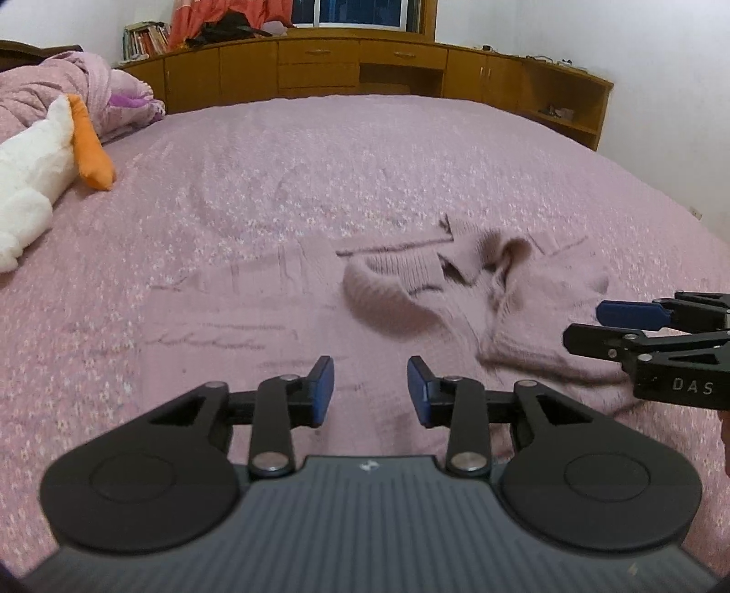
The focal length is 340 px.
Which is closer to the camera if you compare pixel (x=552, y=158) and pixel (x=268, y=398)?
pixel (x=268, y=398)
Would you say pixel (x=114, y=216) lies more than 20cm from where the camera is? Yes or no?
yes
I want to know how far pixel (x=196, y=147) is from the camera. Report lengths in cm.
65.5
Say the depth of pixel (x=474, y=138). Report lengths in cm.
76.2
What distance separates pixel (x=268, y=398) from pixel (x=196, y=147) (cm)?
75.7
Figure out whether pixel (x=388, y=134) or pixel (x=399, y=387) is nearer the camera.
pixel (x=399, y=387)
